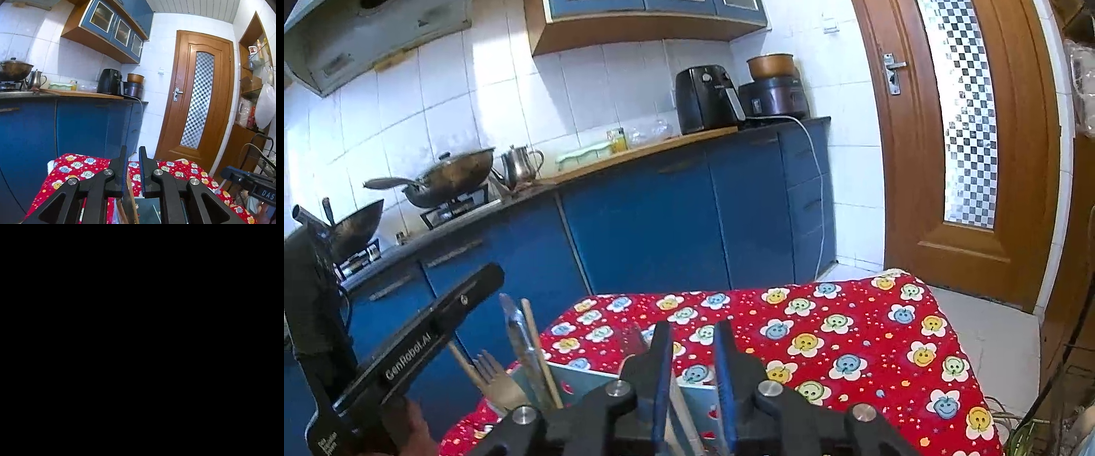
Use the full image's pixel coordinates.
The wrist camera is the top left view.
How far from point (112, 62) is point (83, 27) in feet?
2.88

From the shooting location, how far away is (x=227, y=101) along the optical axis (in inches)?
46.07

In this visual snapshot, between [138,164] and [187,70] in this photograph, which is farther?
[187,70]

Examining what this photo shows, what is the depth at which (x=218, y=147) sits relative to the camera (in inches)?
48.30

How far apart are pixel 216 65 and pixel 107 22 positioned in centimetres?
136.6

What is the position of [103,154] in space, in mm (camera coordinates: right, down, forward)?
(-302, 369, 957)

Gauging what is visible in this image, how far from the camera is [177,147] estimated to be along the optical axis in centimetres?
144.8

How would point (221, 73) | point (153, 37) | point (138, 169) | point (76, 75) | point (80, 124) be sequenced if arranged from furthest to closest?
point (153, 37)
point (221, 73)
point (76, 75)
point (80, 124)
point (138, 169)

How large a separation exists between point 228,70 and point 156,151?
150.3 cm

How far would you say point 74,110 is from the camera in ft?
1.98

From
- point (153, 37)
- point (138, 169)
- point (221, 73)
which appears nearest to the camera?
point (138, 169)

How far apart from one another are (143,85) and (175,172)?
1378 millimetres

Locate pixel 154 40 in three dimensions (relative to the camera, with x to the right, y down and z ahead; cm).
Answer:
(25.0, -108.0, 151.3)

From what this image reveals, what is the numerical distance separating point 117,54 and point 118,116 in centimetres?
78.9

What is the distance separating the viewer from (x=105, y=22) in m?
0.82

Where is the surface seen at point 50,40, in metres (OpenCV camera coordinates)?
(-0.751, -0.651, 0.673)

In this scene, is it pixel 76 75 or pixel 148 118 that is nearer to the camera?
pixel 76 75

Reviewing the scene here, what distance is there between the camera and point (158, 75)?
1.53 m

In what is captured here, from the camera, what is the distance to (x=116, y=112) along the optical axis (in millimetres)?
1013

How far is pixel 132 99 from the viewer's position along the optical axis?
1.40 meters

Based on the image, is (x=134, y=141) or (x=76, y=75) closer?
(x=76, y=75)

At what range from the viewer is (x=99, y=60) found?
129.7 centimetres

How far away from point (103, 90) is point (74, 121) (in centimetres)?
61.3
